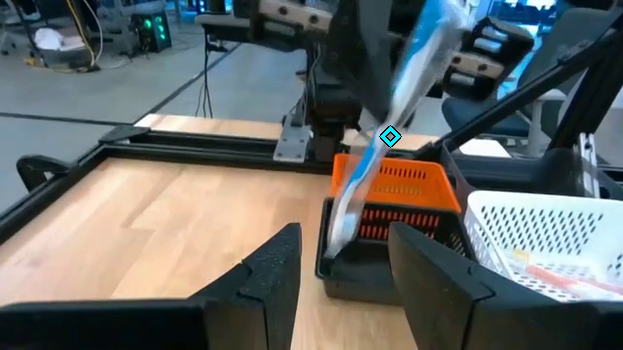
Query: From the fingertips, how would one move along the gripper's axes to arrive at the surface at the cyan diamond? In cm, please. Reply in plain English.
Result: 2.8 cm right, 2.0 cm up and 6.2 cm forward in the gripper frame.
